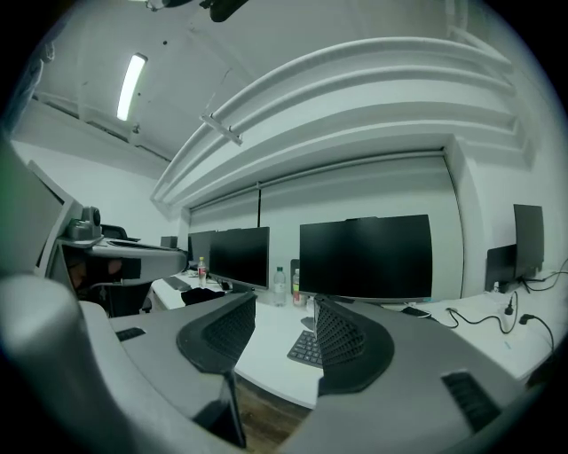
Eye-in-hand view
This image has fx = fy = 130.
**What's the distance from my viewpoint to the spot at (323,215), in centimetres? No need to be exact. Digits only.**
102

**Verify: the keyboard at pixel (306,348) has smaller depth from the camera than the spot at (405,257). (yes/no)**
Yes.

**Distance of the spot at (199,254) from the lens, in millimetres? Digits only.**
1089

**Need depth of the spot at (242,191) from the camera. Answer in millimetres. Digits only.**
1469

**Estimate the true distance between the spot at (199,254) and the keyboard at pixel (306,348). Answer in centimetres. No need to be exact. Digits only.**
115

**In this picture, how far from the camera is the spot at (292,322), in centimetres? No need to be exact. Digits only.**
50

